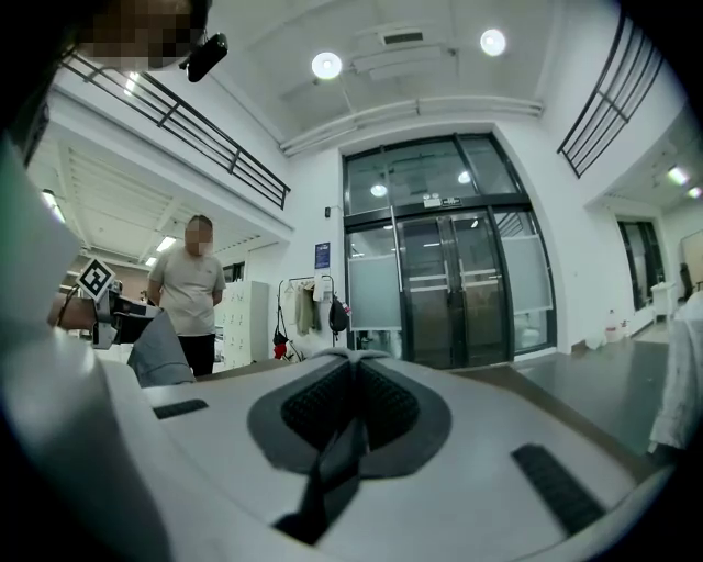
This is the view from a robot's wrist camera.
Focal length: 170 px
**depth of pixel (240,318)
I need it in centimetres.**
262.0 centimetres

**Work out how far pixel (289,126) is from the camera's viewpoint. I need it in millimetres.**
3024 millimetres

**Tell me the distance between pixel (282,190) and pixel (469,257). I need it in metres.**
3.792 metres

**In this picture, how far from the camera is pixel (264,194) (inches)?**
106.4 inches

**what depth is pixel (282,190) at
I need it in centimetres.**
320.2 centimetres

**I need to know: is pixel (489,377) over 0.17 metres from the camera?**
Yes

